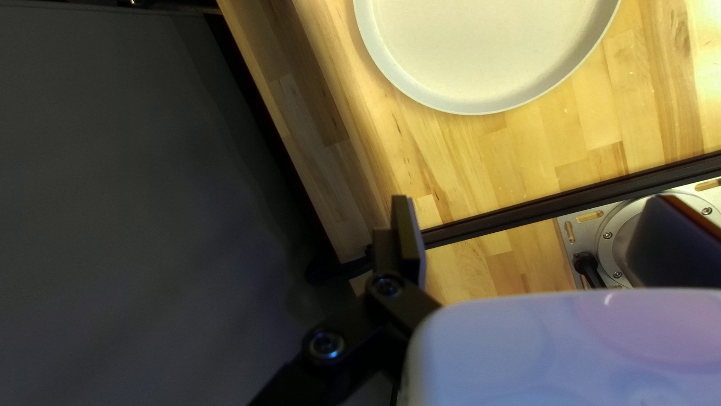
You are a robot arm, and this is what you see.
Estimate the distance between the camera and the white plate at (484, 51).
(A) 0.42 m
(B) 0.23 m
(A)
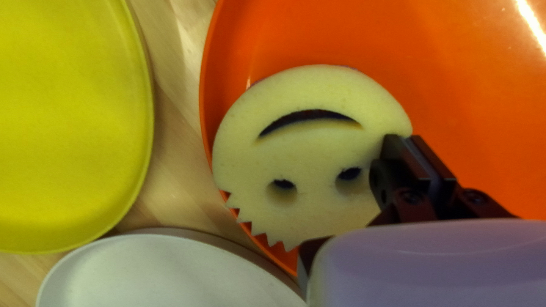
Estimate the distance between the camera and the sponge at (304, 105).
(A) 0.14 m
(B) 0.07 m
(A)
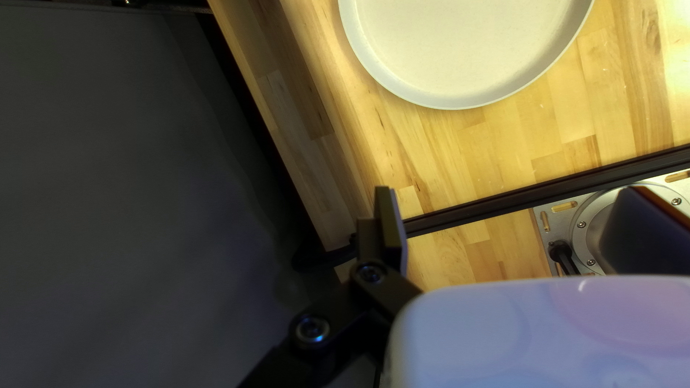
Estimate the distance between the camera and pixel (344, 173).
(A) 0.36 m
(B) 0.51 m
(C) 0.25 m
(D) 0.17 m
(B)
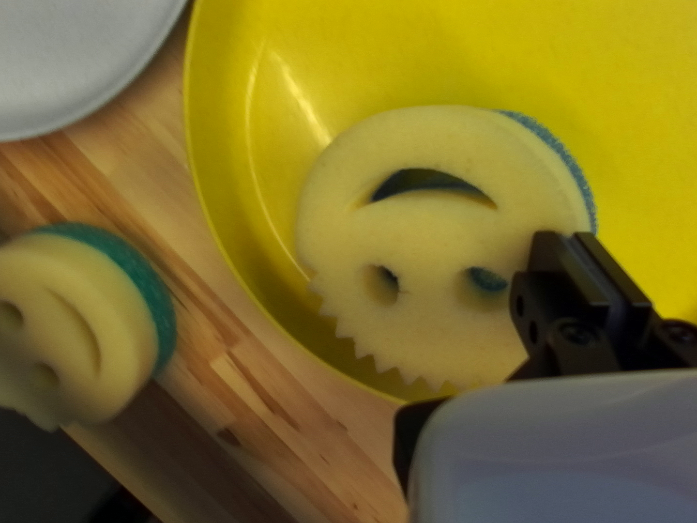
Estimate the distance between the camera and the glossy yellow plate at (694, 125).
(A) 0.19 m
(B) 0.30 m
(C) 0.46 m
(A)
